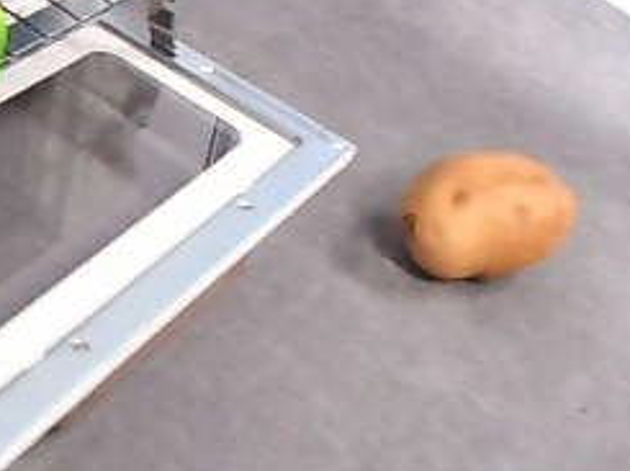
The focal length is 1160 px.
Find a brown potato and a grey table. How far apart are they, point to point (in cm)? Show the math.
Brown potato: at (487, 214), depth ≈ 55.8 cm
Grey table: at (443, 459), depth ≈ 51.0 cm
Gap across the image ≈ 11.7 cm
Depth gap = 55.8 - 51.0 = 4.8 cm
Straight-line distance = sqrt(gap across the image^2 + depth gap^2) = sqrt(11.7^2 + 4.8^2) = 12.6 cm
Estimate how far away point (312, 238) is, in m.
0.58
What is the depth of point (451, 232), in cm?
55.8
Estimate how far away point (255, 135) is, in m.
0.55
